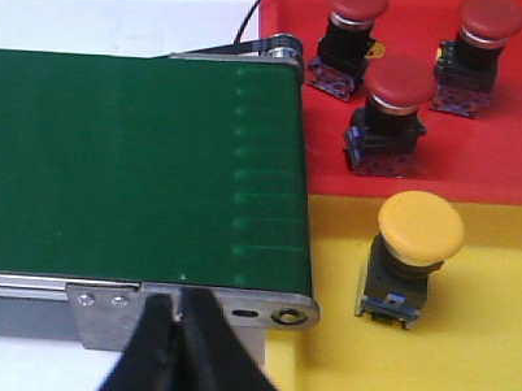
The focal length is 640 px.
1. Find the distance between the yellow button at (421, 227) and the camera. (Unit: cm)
29.2 centimetres
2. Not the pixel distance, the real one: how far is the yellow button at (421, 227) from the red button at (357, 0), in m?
0.166 metres
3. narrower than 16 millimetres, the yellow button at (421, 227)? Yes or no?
no
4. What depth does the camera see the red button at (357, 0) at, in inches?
15.6 inches
